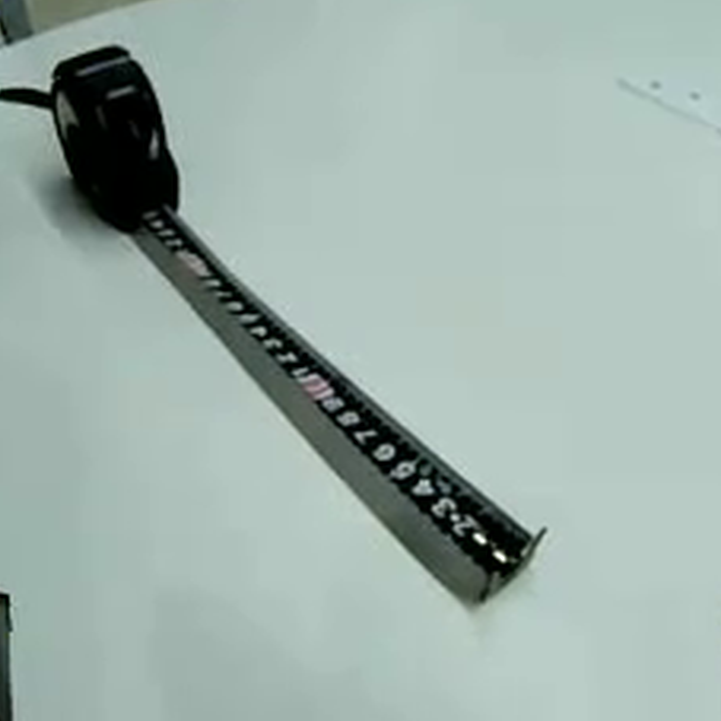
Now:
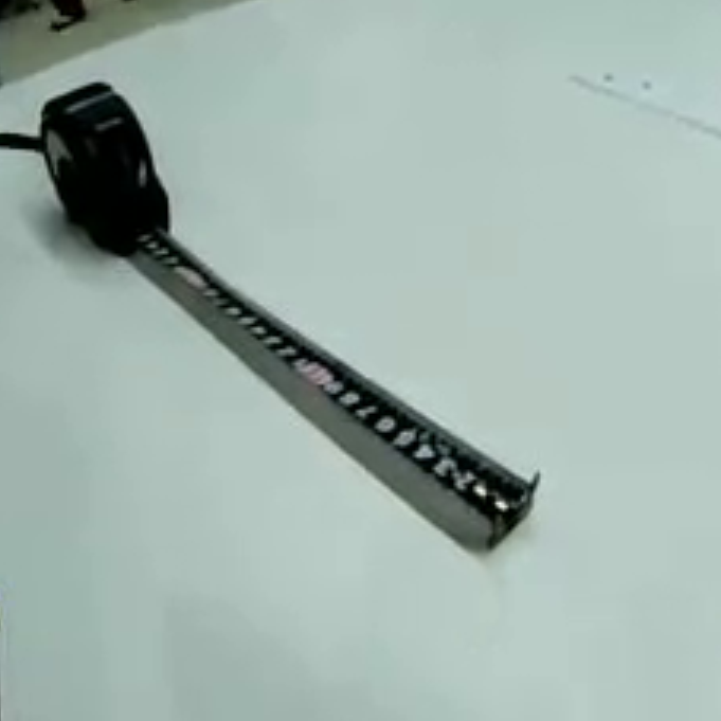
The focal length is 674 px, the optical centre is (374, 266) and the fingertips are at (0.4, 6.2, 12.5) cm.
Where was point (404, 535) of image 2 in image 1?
[396, 571]
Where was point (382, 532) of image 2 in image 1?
[374, 563]
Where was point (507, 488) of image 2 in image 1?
[508, 538]
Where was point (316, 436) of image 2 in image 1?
[310, 455]
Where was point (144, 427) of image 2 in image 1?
[128, 423]
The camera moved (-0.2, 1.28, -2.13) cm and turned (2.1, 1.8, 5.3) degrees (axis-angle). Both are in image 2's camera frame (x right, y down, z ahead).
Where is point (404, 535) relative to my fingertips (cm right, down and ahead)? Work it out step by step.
Same point in image 1: (396, 571)
Lens distortion: too large to triangulate
Depth ≈ 21.6 cm
Right of the camera ≈ 1.0 cm
Down from the camera ≈ 9.1 cm
From the fingertips = (right, down, depth) - fingertips = (1.0, 9.1, 21.6) - (0.4, 6.2, 12.5) = (0.6, 2.9, 9.1) cm
Would the fingertips close on that exact spot? no
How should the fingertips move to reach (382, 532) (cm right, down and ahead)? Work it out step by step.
Same point in image 1: (374, 563)
Lens distortion: too large to triangulate
Depth ≈ 21.7 cm
Right of the camera ≈ 0.3 cm
Down from the camera ≈ 9.0 cm
From the fingertips = (right, down, depth) - fingertips = (0.3, 9.0, 21.7) - (0.4, 6.2, 12.5) = (-0.1, 2.8, 9.2) cm
Would the fingertips close on that exact spot? no
